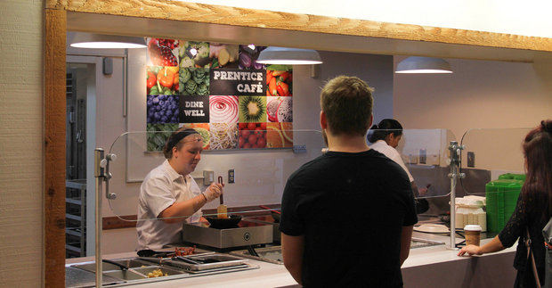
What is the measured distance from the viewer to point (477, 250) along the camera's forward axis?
2996mm

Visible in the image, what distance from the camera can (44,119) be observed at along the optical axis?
6.32 ft

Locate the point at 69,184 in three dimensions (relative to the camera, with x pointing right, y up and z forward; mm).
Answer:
(-1925, -373, 5945)

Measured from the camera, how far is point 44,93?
1922mm

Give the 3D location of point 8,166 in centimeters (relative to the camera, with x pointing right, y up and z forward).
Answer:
(-79, -7, 188)

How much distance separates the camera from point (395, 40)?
2.79 meters

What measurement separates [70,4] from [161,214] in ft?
3.81

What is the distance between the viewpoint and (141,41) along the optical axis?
11.2ft

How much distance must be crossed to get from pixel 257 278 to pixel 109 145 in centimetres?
311

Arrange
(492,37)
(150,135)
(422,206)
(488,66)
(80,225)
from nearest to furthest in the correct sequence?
(150,135) < (492,37) < (422,206) < (488,66) < (80,225)

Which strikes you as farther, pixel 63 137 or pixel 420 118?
pixel 420 118

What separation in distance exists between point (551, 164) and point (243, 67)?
365 cm

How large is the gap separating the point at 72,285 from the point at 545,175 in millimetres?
1961

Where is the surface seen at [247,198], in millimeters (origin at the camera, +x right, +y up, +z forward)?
(-122, -230, 2705)

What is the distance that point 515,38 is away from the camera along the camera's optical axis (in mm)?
3195

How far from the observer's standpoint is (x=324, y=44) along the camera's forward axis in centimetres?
289

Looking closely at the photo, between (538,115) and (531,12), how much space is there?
1.19m

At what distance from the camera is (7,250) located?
6.18 feet

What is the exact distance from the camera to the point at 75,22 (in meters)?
2.22

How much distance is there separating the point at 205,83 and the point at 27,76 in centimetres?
380

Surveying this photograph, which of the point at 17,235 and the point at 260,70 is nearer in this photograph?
the point at 17,235

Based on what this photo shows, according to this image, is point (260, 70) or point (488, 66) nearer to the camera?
point (488, 66)

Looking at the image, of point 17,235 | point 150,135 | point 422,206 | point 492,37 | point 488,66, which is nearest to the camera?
point 17,235
